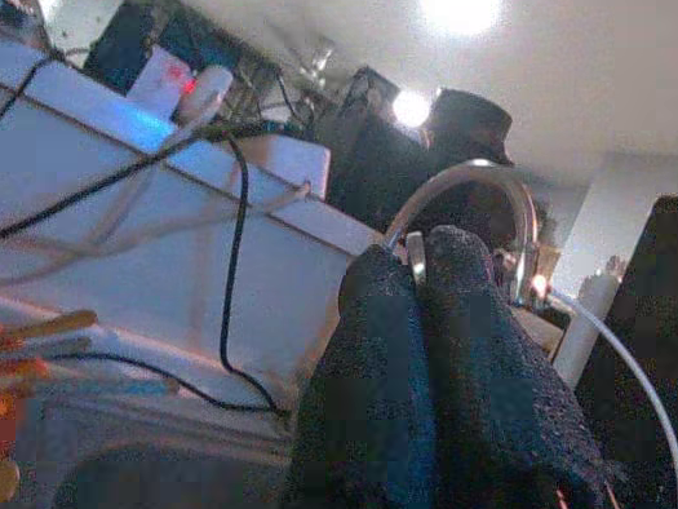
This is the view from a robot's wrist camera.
Question: What's the distance to pixel column 89, row 375 from the camera position? [cm] Leave out the unit.
Answer: 47.0

Question: What's the distance to pixel column 87, row 147 from the camera position? [cm] Leave out the unit.
Answer: 44.2

Question: What's the distance to pixel column 218, row 482 from the camera position? [cm] Leave out the unit.
Answer: 46.8

Question: What's the distance to pixel column 342, row 234 from the camera position? [cm] Leave out the unit.
Answer: 55.1

Question: What's the distance to pixel column 200, row 295 from the camera position? [cm] Leave out the unit.
Answer: 51.9

Question: What's the distance to pixel column 306, row 246 from the camera position? [cm] Leave out the unit.
Answer: 55.2

Question: From the camera, how far is pixel column 138, row 384? [cm] Leave out the unit.
Answer: 31.4

